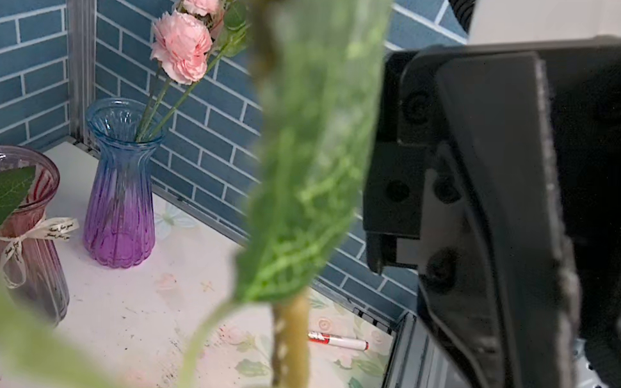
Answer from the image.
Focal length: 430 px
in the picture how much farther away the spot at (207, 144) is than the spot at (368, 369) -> About 132 millimeters.
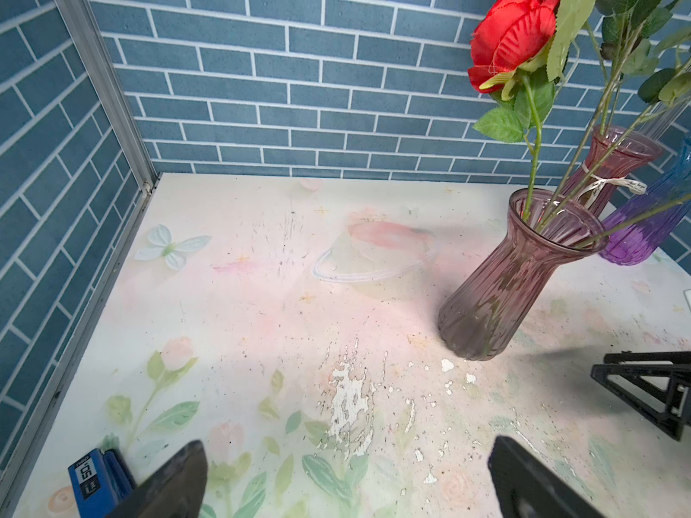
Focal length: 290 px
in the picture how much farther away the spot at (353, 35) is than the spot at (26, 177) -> About 146 millimeters.
